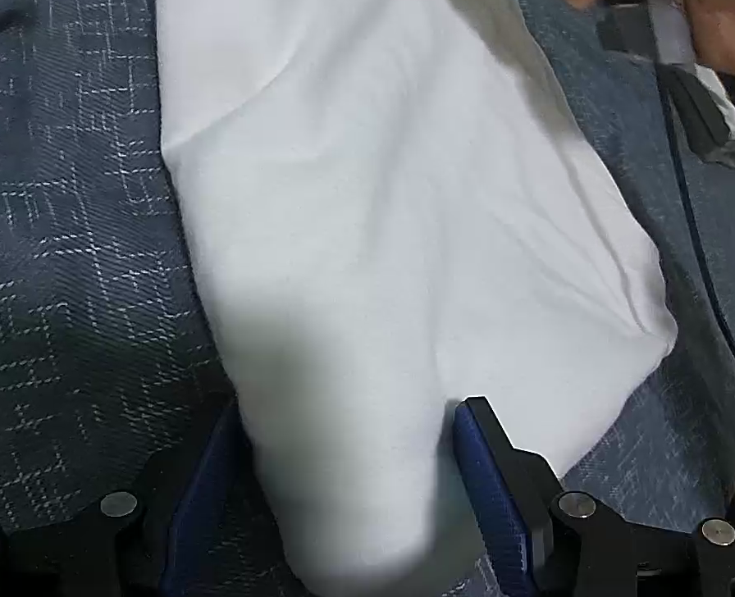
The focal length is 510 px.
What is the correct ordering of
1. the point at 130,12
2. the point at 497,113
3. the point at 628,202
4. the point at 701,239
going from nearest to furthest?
the point at 130,12 < the point at 497,113 < the point at 628,202 < the point at 701,239

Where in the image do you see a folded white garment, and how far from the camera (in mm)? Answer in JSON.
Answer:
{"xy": [369, 139], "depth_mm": 147}

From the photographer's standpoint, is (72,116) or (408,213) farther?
(408,213)

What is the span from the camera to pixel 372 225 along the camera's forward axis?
0.136m

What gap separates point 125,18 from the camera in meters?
0.129

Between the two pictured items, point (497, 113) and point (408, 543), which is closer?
point (408, 543)

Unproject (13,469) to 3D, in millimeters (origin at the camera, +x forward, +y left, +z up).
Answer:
(83, 75, -39)

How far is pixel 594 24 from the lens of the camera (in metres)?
0.422

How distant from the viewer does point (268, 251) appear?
0.387 ft

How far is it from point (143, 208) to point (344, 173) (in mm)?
56

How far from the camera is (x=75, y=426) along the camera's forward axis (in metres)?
0.096

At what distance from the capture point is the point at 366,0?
0.548 feet

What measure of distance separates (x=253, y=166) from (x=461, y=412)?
0.265ft

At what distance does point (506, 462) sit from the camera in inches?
3.70

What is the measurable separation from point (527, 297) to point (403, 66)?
97mm

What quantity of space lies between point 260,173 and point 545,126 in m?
0.168

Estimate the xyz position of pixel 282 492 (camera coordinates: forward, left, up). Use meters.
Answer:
(0.106, 0.019, -0.044)

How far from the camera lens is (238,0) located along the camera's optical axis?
0.420 feet
